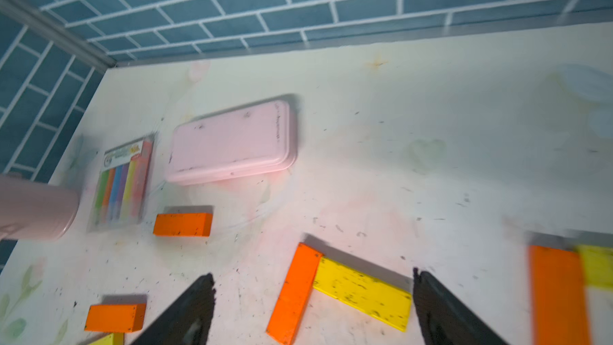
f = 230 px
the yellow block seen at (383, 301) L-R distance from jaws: 6.9 centimeters to the right
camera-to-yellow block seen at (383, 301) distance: 21.3 centimeters
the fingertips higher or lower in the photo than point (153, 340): higher
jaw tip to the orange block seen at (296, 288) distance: 16.9 centimeters
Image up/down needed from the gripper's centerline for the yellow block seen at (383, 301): down
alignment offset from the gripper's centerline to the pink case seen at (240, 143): 9.4 centimeters to the left, 4.1 centimeters down
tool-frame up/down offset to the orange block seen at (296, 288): 13.9 centimeters down
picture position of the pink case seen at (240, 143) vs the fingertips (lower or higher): higher
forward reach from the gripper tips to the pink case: 21.9 centimeters
